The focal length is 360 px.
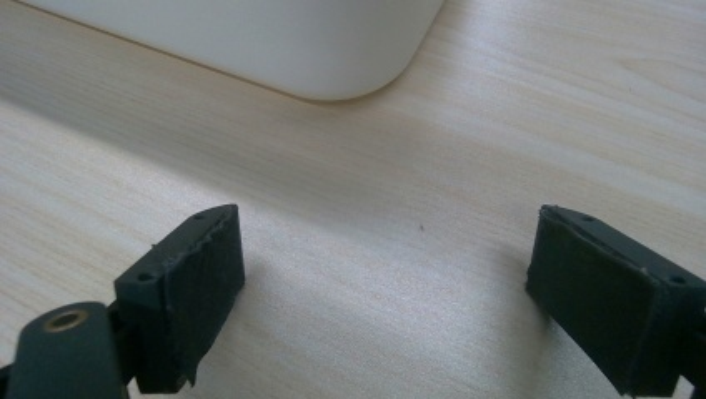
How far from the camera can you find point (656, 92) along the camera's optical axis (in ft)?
0.45

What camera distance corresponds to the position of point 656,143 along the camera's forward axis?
12.5 cm

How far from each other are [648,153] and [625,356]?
91 millimetres

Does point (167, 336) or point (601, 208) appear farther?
point (601, 208)

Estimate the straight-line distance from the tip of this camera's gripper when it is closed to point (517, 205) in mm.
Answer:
43

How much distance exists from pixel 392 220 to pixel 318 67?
0.05 m

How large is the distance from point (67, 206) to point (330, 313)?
0.296 feet

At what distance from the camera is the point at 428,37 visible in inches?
5.92

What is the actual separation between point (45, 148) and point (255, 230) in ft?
0.27

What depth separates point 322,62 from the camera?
0.367 ft

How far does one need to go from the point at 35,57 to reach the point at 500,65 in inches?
7.38

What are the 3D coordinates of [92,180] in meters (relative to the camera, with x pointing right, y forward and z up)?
(-0.085, 0.118, 0.007)

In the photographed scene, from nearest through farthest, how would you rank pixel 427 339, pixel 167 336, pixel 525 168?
pixel 167 336
pixel 427 339
pixel 525 168

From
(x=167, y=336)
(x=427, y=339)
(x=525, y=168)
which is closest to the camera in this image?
(x=167, y=336)

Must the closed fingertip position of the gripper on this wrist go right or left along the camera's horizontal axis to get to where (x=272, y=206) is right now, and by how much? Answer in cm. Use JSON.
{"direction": "left", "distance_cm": 3.4}

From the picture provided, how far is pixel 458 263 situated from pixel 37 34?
19.4 cm

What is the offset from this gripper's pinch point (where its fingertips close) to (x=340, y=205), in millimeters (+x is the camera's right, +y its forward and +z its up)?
(-12, 1, 7)

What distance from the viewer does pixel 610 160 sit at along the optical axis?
0.12 metres

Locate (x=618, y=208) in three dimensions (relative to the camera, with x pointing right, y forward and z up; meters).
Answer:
(0.084, 0.112, -0.003)

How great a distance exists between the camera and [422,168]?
11.9cm

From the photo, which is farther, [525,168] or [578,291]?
[525,168]

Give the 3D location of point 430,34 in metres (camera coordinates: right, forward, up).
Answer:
(0.033, 0.151, 0.070)

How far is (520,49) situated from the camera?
0.15 m

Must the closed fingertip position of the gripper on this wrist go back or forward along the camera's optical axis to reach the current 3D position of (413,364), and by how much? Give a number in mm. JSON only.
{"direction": "back", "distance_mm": 21}

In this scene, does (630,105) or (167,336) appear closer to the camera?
(167,336)

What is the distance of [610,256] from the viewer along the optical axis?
6.5 centimetres

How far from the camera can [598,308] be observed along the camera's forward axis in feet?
0.22
